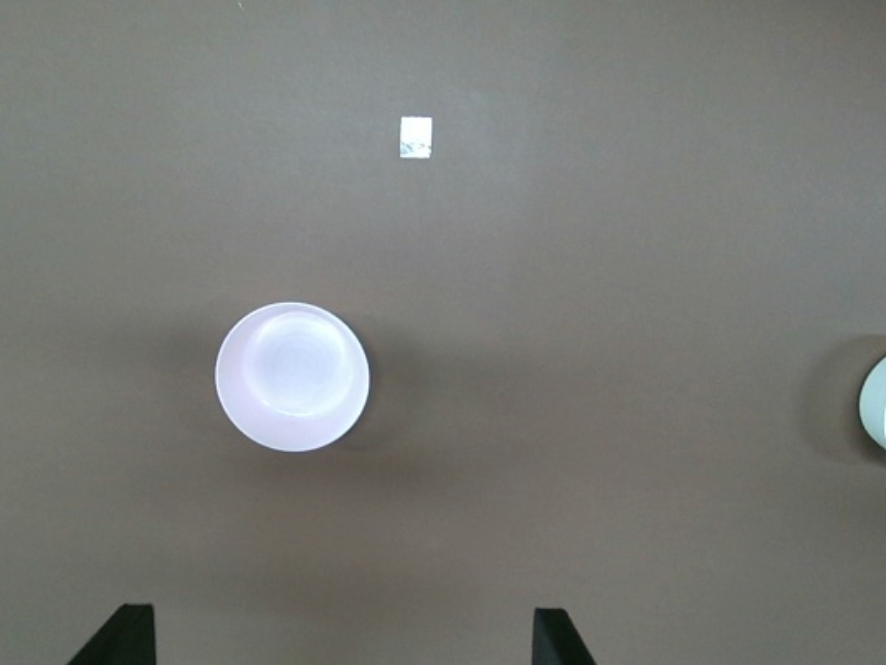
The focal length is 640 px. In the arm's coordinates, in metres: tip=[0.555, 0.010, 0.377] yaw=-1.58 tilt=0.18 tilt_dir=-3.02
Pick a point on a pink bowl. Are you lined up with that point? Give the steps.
Pink bowl: pixel (295, 376)
Going straight down, the gripper lands at: (363, 332)
Offset right in the image: about -0.058 m
Offset up in the image: about -0.035 m
Image right, in the arm's axes = (cos(yaw), sin(yaw)) = (cos(-1.58), sin(-1.58)) = (-0.009, -1.000)
Image up, in the arm's axes = (-sin(yaw), cos(yaw)) = (1.000, -0.009)
Move = offset right * image right + offset up * image up = -0.058 * (-0.009, -1.000) + (-0.035) * (1.000, -0.009) = (-0.034, 0.058) m
Target = tip + move = (0.555, 0.010) + (-0.034, 0.058) = (0.521, 0.068) m
Length of the move = sqrt((-0.034)^2 + 0.058^2) = 0.067 m
Lined up (within 0.02 m)? 0.067 >= 0.02, so no
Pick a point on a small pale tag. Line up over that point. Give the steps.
Small pale tag: pixel (415, 136)
Going straight down, the gripper lands at: (363, 332)
Offset right in the image: about 0.046 m
Offset up in the image: about 0.153 m
Image right, in the arm's axes = (cos(yaw), sin(yaw)) = (cos(-1.58), sin(-1.58)) = (-0.009, -1.000)
Image up, in the arm's axes = (-sin(yaw), cos(yaw)) = (1.000, -0.009)
Move = offset right * image right + offset up * image up = 0.046 * (-0.009, -1.000) + 0.153 * (1.000, -0.009) = (0.153, -0.047) m
Target = tip + move = (0.555, 0.010) + (0.153, -0.047) = (0.708, -0.037) m
Length of the move = sqrt(0.153^2 + (-0.047)^2) = 0.160 m
Lined up before moving (within 0.02 m)? 0.160 >= 0.02, so no
